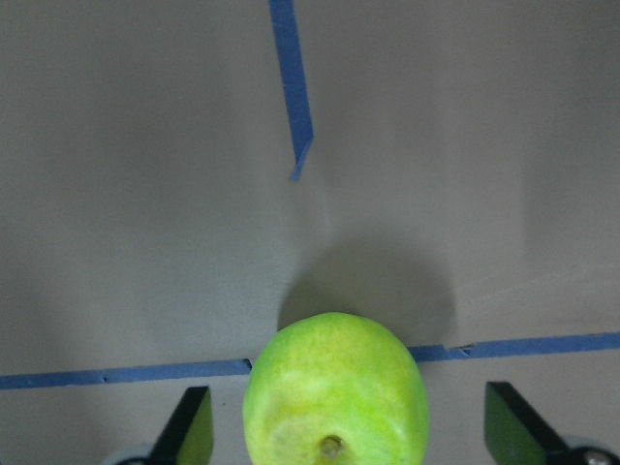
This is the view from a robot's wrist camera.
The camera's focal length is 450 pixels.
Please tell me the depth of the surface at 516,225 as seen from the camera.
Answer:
Approximately 20.1 cm.
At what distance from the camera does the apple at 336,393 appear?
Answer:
Approximately 17.8 cm.
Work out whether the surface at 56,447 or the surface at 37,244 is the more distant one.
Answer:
The surface at 56,447.
